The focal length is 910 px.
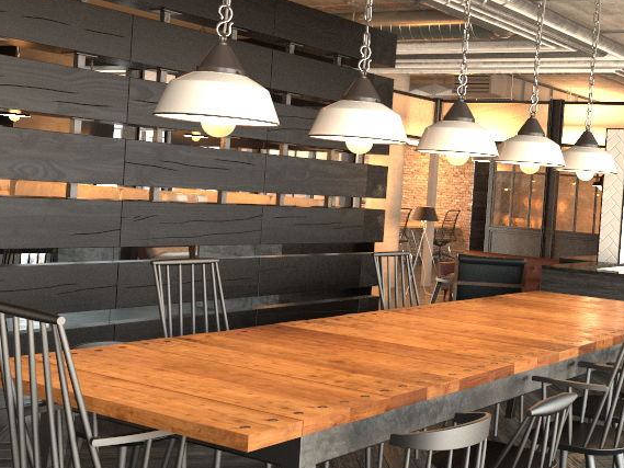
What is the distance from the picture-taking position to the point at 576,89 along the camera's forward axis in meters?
13.4

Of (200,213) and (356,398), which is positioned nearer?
(356,398)

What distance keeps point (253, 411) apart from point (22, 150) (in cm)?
355

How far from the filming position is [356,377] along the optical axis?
115 inches

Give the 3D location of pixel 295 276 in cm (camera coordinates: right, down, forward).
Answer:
(-10, 33, 735)

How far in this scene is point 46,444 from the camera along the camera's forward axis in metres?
3.13

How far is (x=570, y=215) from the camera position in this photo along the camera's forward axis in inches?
509

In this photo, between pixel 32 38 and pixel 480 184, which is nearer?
pixel 32 38

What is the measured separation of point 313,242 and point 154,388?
189 inches

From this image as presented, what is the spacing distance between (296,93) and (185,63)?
1094mm

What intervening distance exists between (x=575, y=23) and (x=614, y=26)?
5.76 ft

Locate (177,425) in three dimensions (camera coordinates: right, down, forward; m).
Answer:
(-0.32, 0.47, 2.39)

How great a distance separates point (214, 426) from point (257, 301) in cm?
483

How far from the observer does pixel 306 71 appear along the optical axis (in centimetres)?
724

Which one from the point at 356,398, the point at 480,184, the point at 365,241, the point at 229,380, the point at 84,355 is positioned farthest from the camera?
the point at 480,184

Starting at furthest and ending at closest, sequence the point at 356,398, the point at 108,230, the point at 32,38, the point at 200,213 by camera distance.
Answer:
the point at 200,213, the point at 108,230, the point at 32,38, the point at 356,398

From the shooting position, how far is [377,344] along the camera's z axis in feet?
11.6

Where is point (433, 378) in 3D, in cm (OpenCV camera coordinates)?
(39, 47, 293)

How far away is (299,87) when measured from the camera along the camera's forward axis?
23.6 feet

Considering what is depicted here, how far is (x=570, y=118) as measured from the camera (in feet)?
38.7

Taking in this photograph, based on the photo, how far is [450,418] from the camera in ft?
9.85

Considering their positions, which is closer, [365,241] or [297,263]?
[297,263]

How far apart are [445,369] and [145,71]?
9014 millimetres
